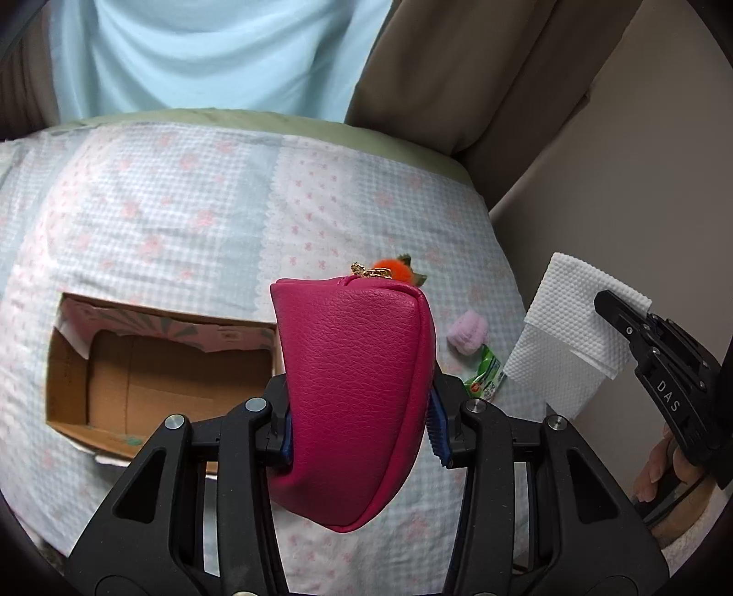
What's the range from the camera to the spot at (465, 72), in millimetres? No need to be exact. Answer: 512
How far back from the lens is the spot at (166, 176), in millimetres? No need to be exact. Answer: 428
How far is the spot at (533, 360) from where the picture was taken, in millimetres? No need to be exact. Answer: 193
